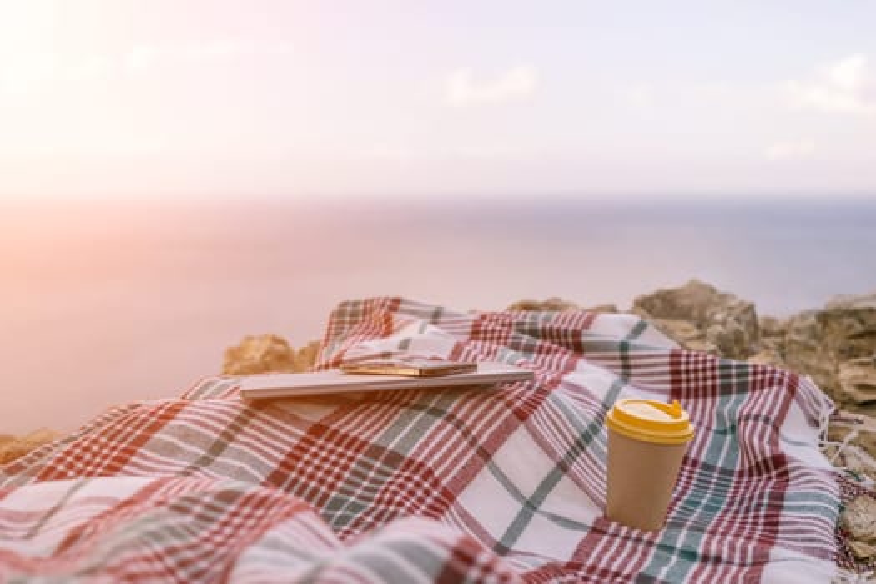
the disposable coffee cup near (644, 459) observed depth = 0.83m.
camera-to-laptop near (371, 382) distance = 0.89m.
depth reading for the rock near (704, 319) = 1.55m.
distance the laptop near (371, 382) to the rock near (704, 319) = 0.86m.
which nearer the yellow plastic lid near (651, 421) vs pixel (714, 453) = The yellow plastic lid near (651, 421).
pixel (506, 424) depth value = 0.91m.
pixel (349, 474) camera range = 0.84m.
